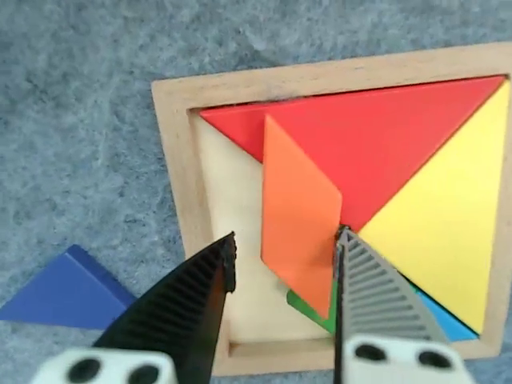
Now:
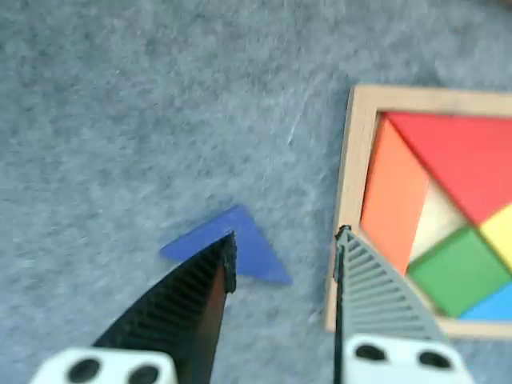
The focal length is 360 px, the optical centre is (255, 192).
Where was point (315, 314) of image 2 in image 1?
hidden
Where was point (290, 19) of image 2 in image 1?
[59, 14]
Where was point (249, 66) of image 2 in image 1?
[30, 81]
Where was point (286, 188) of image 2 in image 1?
[123, 218]
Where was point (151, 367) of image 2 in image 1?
on the gripper
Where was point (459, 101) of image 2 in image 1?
[287, 79]
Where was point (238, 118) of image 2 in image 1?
[39, 145]
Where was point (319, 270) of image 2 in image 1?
hidden
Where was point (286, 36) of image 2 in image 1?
[62, 36]
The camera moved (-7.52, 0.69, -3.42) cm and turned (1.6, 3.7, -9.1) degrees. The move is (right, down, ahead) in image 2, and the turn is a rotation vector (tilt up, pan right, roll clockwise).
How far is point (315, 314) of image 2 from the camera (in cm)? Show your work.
In image 1: hidden, so can't triangulate
Depth ~ 18.9 cm
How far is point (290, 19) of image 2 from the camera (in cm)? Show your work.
In image 1: (59, 14)
Lens distortion: small
Corrected for the turn = (59, 14) rotated by (-1.6, -3.7, 9.1) degrees = (62, -11)
Shift in x = 62 - 290 = -228 px
Pixels from centre = 62 - 255 = -193 px
Depth = (focal length * move right - pixels from centre * move ahead) / shift = (360 * (-7.52) - (-193) * (-3.42)) / (-228) = (-2707.2 - 660.06) / (-228) = -3367.26 / (-228) = 14.8 cm
